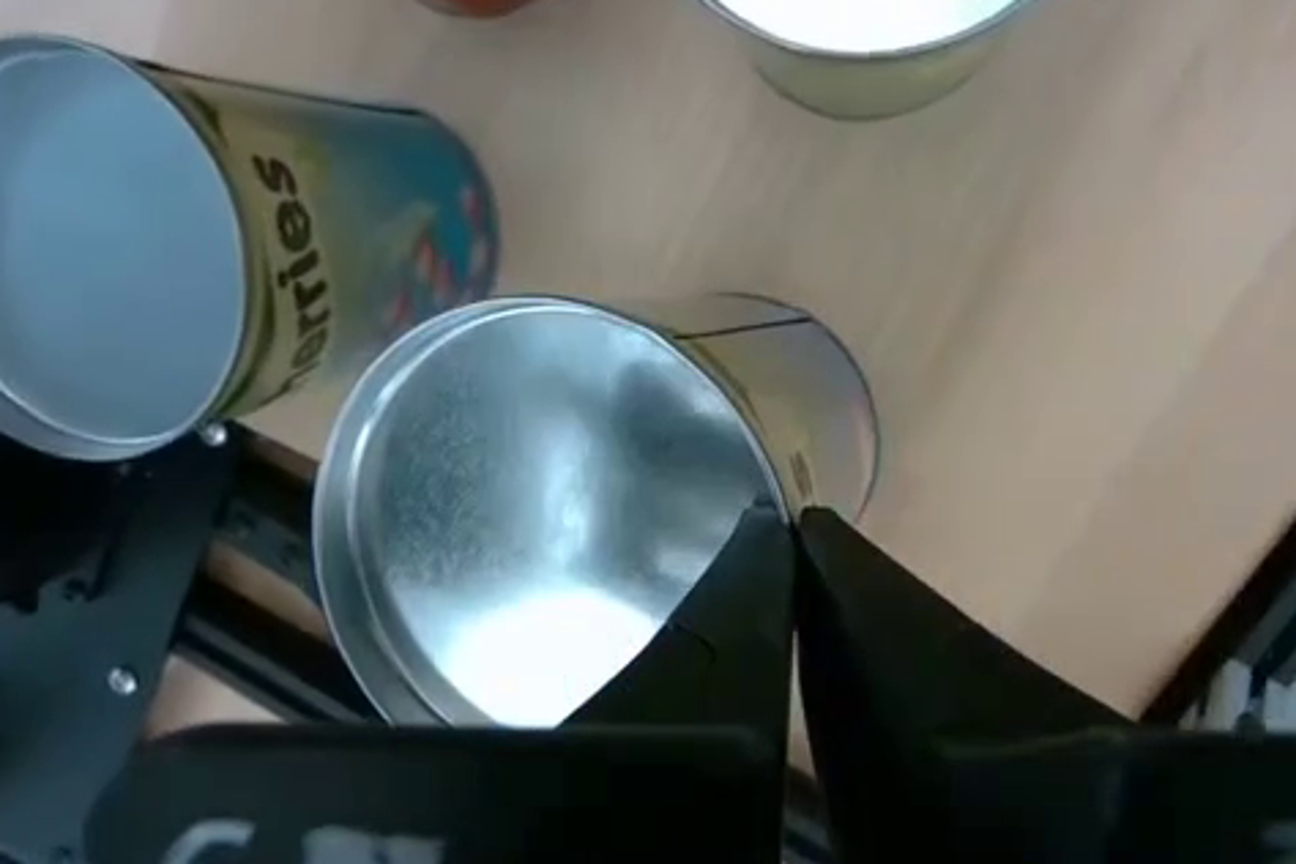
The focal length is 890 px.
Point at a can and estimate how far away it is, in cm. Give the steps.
Position in the image: (168, 239)
Edge pixels: (142, 450), (218, 83)
Size in the image = sqrt((218 - 142)^2 + (450 - 83)^2) = 375 px
Actual size ≈ 5.9 cm
Distance = focal length * actual size / size in the image = 890 * 5.9 / 375 = 14.0 cm
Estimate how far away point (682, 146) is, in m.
0.24
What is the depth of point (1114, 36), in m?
0.23
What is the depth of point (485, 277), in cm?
23.3
